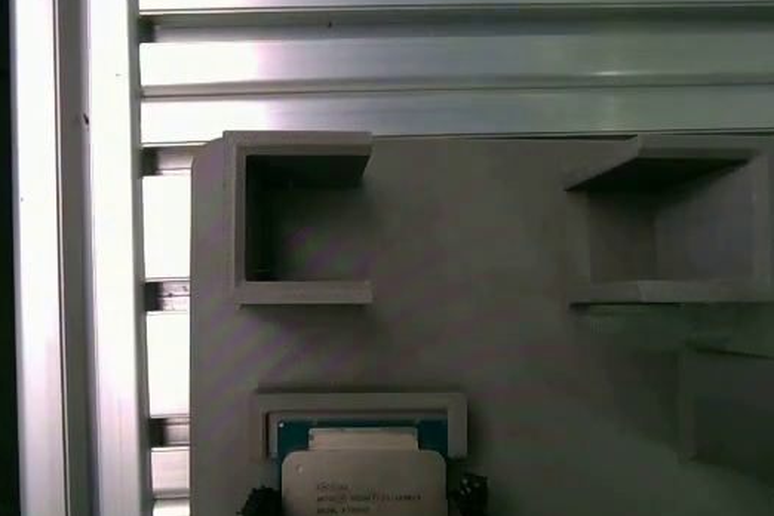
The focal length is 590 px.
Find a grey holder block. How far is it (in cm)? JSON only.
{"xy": [682, 208], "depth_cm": 15.8}
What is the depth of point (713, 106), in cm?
18.1
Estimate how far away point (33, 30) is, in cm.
17.2
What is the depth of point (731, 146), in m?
0.134
